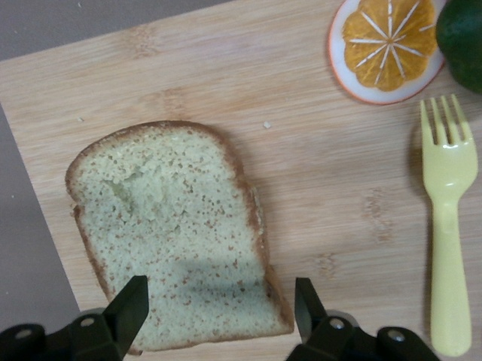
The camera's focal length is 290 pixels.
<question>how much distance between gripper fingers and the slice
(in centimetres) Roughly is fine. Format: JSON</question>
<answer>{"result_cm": 4}</answer>
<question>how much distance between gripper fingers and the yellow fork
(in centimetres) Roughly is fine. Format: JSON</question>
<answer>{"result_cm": 13}</answer>
